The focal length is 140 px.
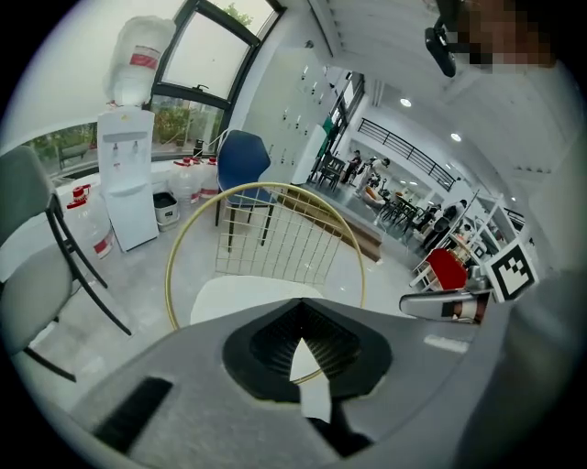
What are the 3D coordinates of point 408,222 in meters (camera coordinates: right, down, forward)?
(3.114, -0.337, 3.267)

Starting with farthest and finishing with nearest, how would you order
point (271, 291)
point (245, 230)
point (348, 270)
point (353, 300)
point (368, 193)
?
point (368, 193)
point (348, 270)
point (245, 230)
point (353, 300)
point (271, 291)

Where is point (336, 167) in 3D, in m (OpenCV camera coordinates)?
(1.003, -1.731, 3.301)

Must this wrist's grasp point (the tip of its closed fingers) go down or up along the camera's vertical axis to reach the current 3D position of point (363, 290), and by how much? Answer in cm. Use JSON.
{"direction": "down", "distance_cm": 13.3}

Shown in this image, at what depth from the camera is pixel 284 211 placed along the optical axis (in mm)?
1925

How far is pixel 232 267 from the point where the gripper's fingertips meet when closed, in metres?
0.931

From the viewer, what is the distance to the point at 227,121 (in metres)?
1.234

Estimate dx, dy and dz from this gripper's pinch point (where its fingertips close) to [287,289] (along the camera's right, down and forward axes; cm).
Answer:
(-3.9, 12.8, 32.0)

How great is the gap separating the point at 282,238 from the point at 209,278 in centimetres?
79.3

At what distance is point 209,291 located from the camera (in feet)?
0.995

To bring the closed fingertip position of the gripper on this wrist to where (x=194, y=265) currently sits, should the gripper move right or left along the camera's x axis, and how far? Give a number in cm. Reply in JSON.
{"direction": "left", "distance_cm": 67.4}

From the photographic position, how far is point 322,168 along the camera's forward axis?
3287 millimetres

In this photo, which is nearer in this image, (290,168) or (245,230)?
(245,230)

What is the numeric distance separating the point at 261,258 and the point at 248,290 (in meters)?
0.738

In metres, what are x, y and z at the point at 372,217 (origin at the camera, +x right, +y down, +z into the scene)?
(1.632, -0.359, 2.769)

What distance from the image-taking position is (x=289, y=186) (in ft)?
1.264

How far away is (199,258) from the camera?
0.823m

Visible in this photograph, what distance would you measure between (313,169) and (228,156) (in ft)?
7.782

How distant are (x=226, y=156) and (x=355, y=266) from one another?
1.672 m

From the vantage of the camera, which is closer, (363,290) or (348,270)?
(363,290)

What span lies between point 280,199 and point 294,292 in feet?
5.899

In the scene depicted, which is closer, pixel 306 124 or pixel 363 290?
pixel 363 290

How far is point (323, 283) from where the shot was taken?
1130mm

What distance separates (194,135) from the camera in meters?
1.107

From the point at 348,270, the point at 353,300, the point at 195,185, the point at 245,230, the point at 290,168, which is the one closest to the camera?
the point at 195,185

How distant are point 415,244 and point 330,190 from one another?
2587 mm

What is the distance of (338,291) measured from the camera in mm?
1123
